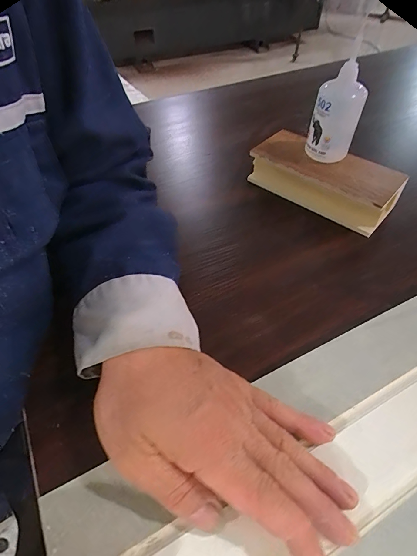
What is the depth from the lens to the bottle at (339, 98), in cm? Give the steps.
Edges: (367, 16), (318, 161)
Physical span across the view ≈ 16.5 cm
Span in pixels = √((367 - 318)² + (161 - 16)²) = 153 px
Focal length ≈ 340 px
Distance from the camera = focal length × physical span / span in pixels = 340 × 16.5 / 153 = 36.7 cm
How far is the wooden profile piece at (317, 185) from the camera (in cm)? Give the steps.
Edges: (256, 146), (392, 210)
Physical span across the view ≈ 17.8 cm
Span in pixels = √((392 - 256)² + (210 - 146)²) = 150 px
Distance from the camera = focal length × physical span / span in pixels = 340 × 17.8 / 150 = 40.3 cm
